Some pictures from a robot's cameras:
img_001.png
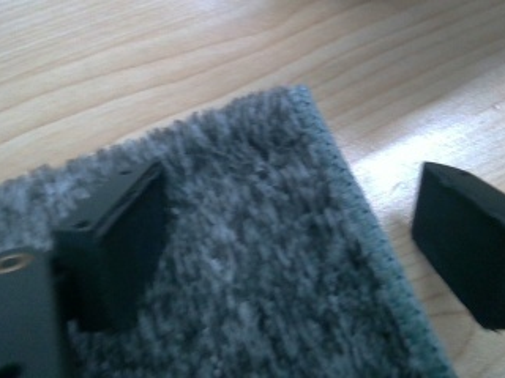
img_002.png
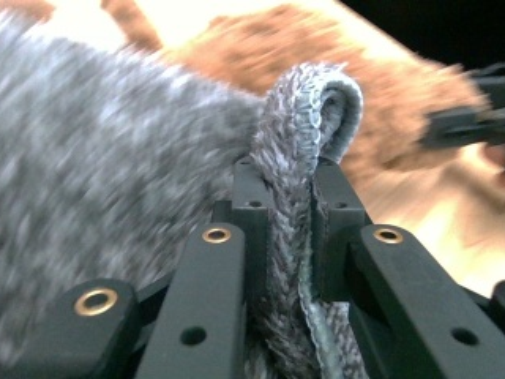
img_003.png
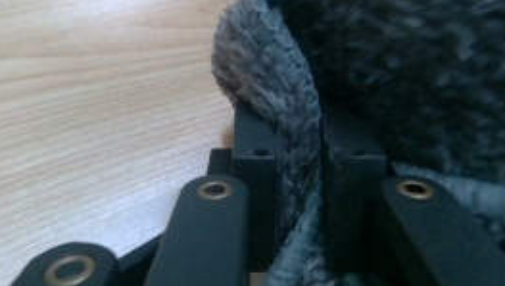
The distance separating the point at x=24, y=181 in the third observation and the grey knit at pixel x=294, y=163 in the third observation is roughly 0.10 m.
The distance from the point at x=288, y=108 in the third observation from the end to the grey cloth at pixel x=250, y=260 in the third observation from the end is 0.04 m.
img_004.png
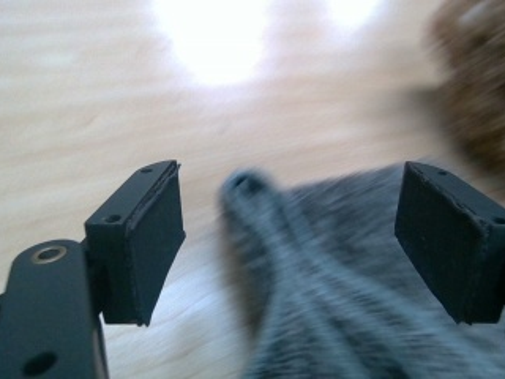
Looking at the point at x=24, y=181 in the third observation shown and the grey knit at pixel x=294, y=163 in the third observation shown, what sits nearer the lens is the grey knit at pixel x=294, y=163 in the third observation shown.
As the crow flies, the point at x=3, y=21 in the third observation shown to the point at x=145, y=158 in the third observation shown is 0.09 m.
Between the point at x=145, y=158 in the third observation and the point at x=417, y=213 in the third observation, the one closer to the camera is the point at x=417, y=213 in the third observation.
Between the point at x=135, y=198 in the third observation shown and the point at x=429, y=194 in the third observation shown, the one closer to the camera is the point at x=429, y=194 in the third observation shown.
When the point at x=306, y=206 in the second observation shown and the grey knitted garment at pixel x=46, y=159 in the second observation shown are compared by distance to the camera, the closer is the point at x=306, y=206 in the second observation shown.
